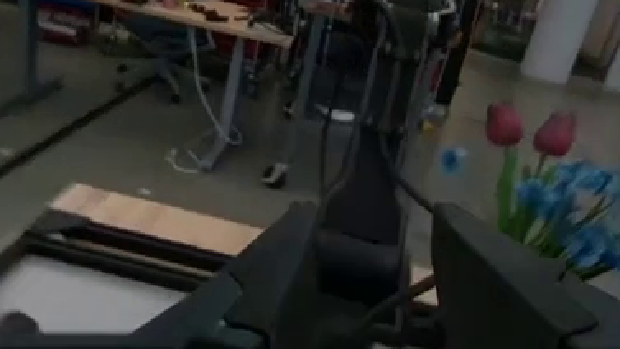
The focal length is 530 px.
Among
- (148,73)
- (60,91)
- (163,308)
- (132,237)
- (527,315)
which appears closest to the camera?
(527,315)

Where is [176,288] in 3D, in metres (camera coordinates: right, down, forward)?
(-0.162, 0.139, 0.670)

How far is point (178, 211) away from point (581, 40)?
5380 mm

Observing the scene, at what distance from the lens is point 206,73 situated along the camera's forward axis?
3.663m

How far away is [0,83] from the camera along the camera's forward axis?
3.408m

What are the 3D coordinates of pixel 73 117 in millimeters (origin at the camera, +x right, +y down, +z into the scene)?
(-1384, -336, 3153)

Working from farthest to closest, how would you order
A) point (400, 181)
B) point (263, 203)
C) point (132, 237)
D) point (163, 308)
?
1. point (263, 203)
2. point (132, 237)
3. point (163, 308)
4. point (400, 181)

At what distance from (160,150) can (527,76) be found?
3987 mm

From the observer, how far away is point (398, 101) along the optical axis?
39.2cm

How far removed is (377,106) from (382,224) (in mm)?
88

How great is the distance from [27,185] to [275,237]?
2.652m

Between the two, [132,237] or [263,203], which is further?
[263,203]

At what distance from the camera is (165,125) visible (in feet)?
10.870

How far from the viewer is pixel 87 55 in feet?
13.992

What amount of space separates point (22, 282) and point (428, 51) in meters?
0.521

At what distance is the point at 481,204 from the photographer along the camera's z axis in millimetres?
3229

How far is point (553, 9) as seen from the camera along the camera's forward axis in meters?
5.022

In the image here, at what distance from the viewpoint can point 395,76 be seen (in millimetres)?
395

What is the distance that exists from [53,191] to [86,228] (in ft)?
6.215

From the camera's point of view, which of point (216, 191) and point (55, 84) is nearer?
point (216, 191)

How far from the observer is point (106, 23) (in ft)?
15.681

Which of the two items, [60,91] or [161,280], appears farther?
[60,91]

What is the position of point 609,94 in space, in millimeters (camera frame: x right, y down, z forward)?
(3123, -829, 5355)
